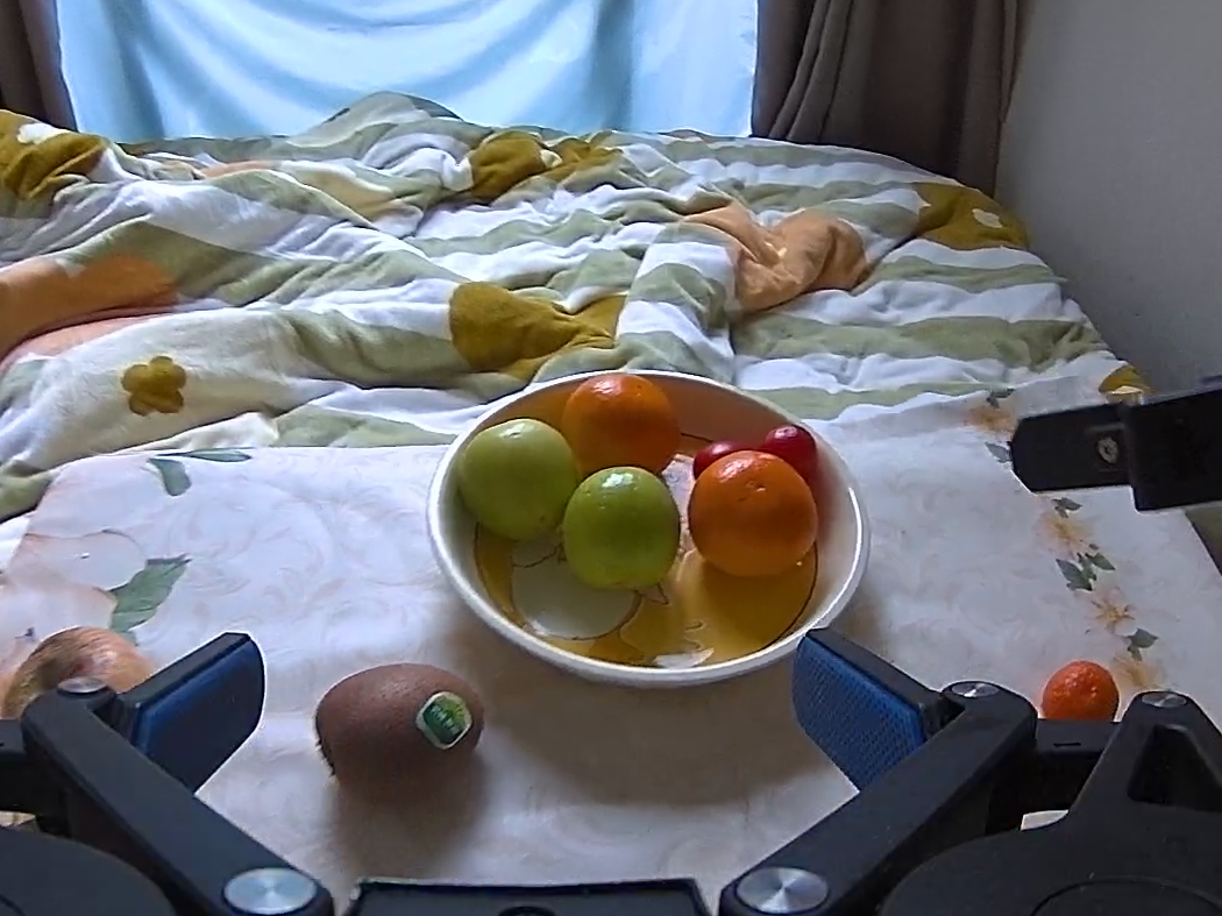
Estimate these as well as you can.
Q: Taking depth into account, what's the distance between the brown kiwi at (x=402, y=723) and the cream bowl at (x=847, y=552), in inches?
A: about 8.0in
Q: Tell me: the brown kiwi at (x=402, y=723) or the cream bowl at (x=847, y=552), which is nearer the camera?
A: the brown kiwi
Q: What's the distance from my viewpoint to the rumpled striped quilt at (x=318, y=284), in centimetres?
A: about 92.5cm
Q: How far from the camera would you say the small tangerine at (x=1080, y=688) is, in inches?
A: about 11.7in
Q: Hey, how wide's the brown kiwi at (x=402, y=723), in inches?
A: about 2.4in
